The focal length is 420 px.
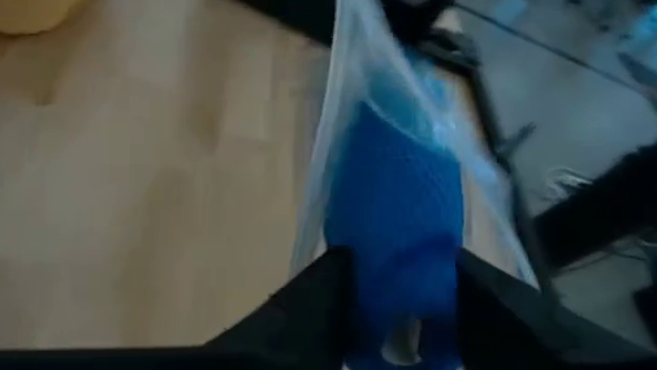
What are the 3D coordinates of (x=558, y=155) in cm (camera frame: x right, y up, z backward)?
(123.8, 15.7, -218.8)

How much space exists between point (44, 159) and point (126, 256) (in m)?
0.093

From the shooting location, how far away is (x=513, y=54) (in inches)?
103.34

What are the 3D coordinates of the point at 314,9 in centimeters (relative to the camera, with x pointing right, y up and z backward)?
(-1.7, 21.6, -52.5)

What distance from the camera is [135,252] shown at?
301 millimetres

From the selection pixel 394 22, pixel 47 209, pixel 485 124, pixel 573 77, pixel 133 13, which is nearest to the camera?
pixel 394 22

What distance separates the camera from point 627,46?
3.621 metres

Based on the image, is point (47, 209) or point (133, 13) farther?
point (133, 13)

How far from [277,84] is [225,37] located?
0.245ft

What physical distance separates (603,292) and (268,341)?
2084 mm

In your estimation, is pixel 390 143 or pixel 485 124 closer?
pixel 390 143

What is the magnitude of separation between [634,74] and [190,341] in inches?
165.10

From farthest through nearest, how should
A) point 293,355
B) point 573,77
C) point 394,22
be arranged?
1. point 573,77
2. point 394,22
3. point 293,355

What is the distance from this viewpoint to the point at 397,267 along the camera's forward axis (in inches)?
3.53

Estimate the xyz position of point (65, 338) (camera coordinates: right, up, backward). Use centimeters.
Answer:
(-15.6, -9.1, -25.9)

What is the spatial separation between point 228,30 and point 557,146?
2244 millimetres

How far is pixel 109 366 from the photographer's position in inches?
1.40

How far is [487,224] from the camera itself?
1.496 ft

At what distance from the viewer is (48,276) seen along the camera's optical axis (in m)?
0.273

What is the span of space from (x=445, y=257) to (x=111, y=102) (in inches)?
13.62

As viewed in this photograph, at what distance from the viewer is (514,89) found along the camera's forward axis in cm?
239.0

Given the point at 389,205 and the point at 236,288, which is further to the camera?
the point at 236,288

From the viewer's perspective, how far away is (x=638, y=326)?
169.3cm
